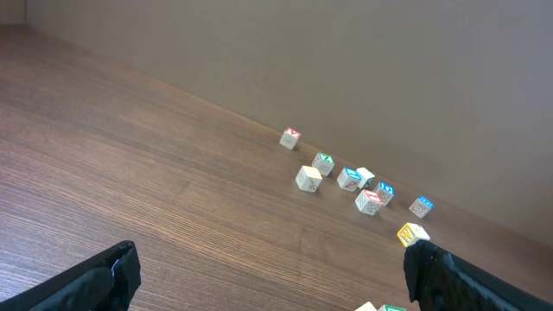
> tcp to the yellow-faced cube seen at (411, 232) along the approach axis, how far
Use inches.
10.9 inches from the fingertips.
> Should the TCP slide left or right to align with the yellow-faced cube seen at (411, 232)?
Right!
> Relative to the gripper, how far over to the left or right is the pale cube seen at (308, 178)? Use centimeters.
Something like 5.1 centimeters to the right.
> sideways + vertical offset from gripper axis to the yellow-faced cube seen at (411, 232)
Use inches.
It's 8.5 inches to the right and 9.2 inches down in the gripper's frame.
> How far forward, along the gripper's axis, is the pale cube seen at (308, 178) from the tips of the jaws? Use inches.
12.8 inches forward.
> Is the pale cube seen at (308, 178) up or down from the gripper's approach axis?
In the gripper frame, pointing straight at the pale cube seen at (308, 178) requires the gripper to move down.
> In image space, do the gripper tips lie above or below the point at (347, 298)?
In the picture, the gripper tips are above the point at (347, 298).
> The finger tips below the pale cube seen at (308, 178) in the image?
Yes.
